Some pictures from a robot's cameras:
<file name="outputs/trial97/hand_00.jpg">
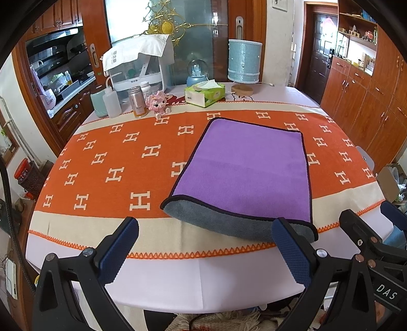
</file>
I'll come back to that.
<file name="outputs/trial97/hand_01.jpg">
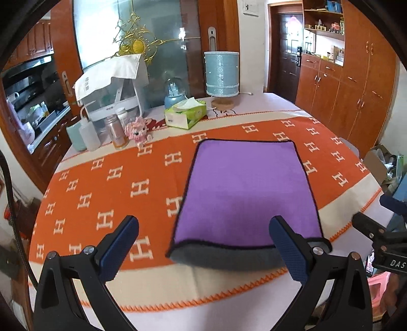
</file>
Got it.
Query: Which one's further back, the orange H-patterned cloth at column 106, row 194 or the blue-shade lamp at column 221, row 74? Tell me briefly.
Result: The blue-shade lamp is further away.
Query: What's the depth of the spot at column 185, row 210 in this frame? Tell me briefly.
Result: The depth is 299 millimetres.
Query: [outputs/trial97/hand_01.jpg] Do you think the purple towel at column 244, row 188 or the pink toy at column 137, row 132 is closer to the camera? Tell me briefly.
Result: Looks like the purple towel.
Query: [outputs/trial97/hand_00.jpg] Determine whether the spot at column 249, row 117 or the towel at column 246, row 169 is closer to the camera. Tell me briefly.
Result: The towel at column 246, row 169 is the nearer one.
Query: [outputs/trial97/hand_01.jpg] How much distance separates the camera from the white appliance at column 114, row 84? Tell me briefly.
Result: It's 473 millimetres away.
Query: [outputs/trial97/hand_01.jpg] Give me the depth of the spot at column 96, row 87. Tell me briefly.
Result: Approximately 424 millimetres.
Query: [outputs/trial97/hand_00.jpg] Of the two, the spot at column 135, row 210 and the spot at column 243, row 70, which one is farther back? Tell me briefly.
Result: I think the spot at column 243, row 70.
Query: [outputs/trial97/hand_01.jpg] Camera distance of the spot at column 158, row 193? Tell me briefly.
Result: It's roughly 337 millimetres from the lens.
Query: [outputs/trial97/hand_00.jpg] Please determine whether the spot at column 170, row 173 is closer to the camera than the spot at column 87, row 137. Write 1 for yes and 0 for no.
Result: 1
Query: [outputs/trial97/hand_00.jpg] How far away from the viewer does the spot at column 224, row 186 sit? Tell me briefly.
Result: That's 318 millimetres.
